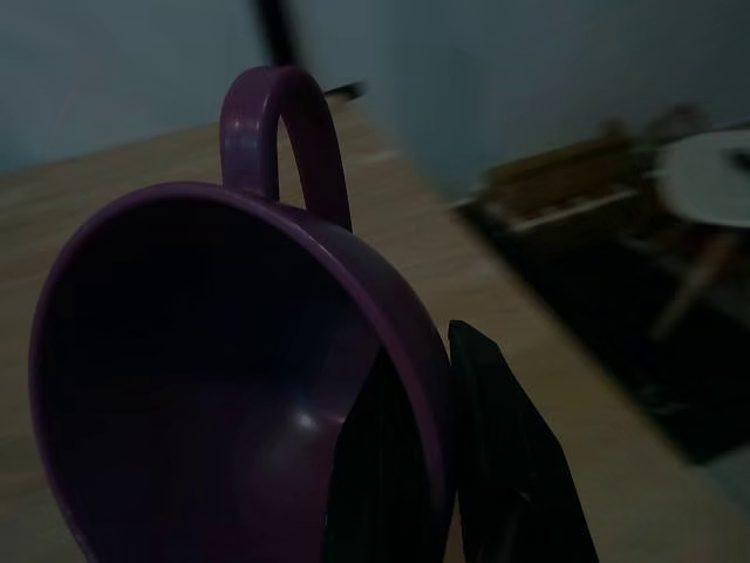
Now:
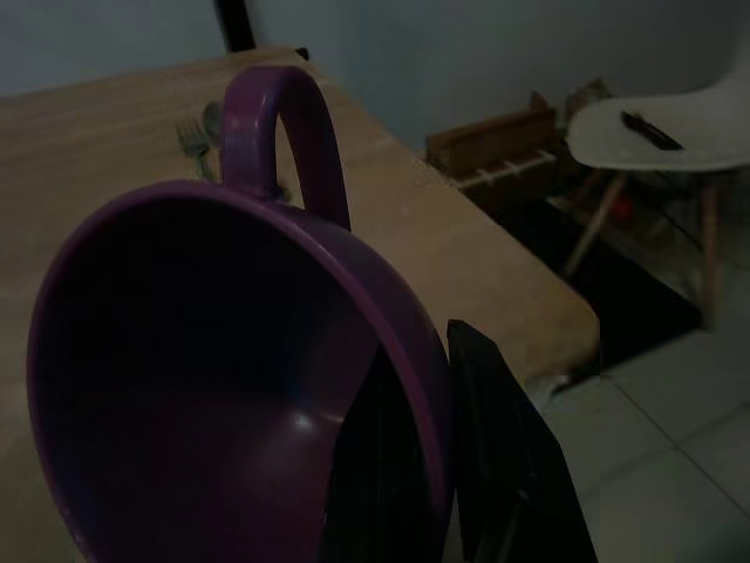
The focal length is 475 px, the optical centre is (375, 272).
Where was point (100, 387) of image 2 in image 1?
on the gripper
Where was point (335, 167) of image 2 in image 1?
on the gripper
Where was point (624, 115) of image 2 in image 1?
[734, 155]
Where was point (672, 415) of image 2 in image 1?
out of view
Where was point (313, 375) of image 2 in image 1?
moved
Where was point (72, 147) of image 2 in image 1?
[28, 255]
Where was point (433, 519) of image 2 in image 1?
on the gripper
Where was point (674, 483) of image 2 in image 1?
out of view
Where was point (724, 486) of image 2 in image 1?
out of view
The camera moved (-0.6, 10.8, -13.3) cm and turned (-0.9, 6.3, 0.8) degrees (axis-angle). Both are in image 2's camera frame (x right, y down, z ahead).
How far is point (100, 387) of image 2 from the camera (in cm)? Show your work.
Match in image 1: it moves with the camera, so can't triangulate
Depth ~ 10.7 cm
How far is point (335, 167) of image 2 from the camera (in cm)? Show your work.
Match in image 1: it moves with the camera, so can't triangulate
Depth ~ 11.5 cm
